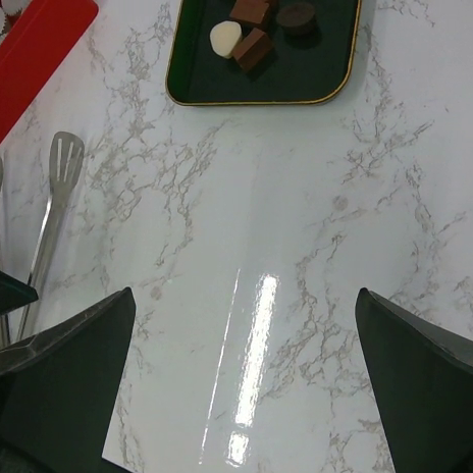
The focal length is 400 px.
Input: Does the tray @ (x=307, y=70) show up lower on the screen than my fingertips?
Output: no
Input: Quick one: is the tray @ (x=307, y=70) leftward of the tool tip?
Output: no
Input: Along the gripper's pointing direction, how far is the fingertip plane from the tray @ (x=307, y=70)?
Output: 0.276 metres
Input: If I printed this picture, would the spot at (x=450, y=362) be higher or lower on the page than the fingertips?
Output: lower
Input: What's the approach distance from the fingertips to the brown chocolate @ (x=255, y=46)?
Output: 0.295 metres
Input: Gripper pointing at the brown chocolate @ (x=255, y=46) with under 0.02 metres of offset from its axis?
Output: no
